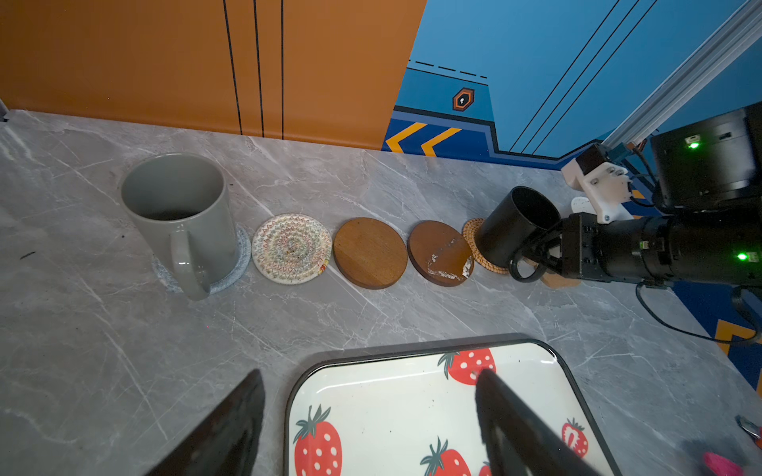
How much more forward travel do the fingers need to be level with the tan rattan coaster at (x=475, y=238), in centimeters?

34.0 centimeters.

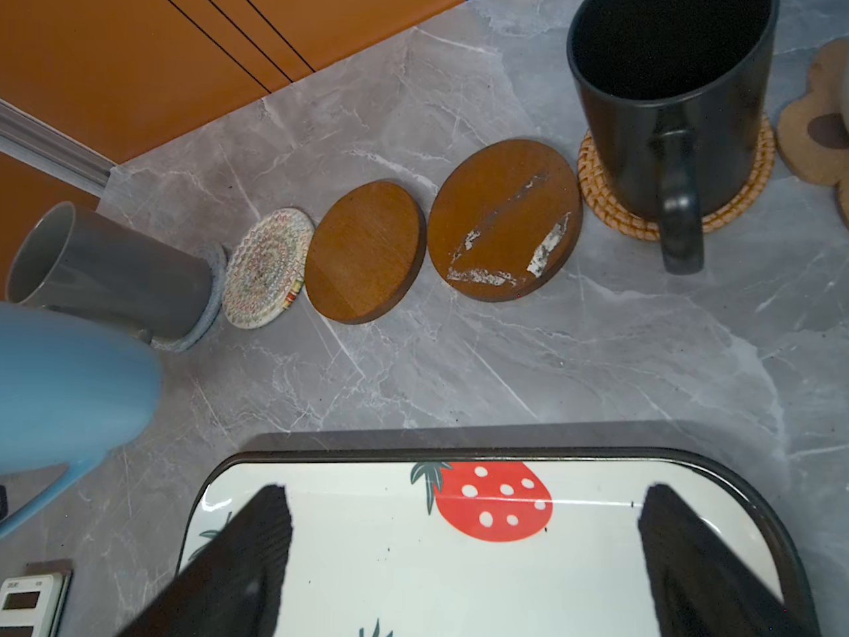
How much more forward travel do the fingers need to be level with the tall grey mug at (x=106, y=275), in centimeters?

23.6 centimeters.

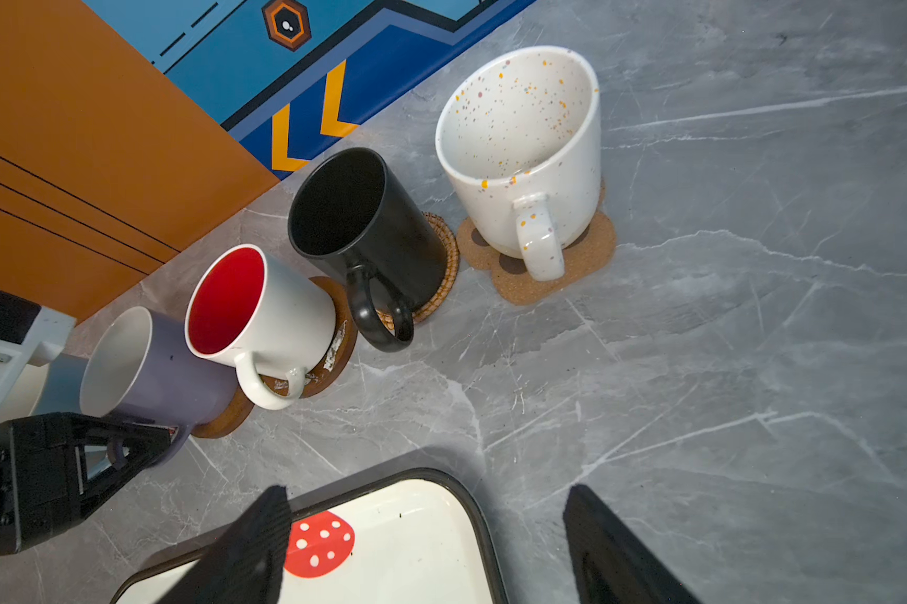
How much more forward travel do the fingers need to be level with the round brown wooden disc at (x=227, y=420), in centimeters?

18.9 centimeters.

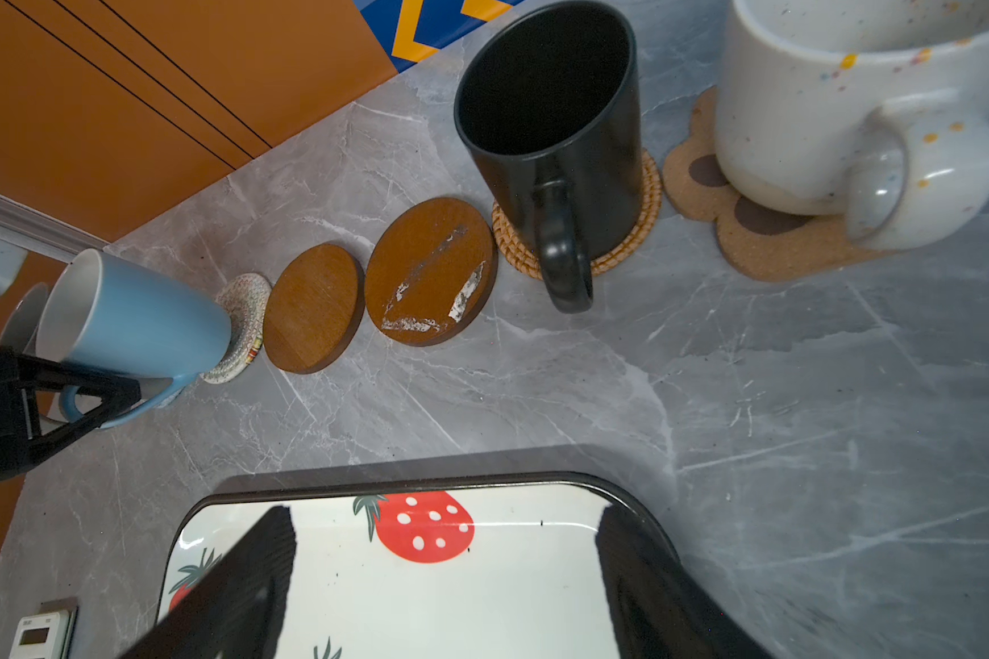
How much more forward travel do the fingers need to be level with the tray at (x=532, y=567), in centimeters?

5.5 centimeters.

